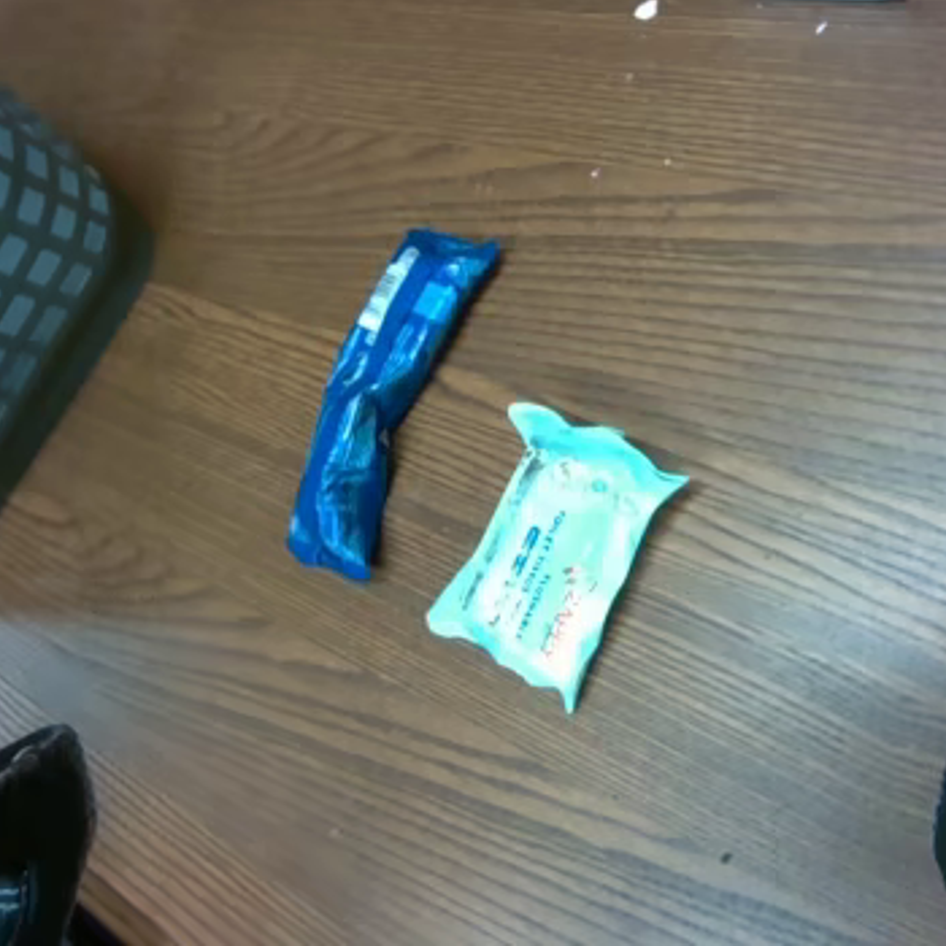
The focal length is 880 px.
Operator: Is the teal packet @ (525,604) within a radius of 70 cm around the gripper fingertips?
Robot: Yep.
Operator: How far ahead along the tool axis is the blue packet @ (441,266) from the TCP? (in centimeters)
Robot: 37.4 cm.
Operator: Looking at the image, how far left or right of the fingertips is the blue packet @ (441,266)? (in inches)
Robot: 1.4 in left.
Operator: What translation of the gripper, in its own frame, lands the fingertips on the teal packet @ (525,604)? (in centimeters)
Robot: 0.6 cm right; 15.2 cm down; 25.8 cm forward.
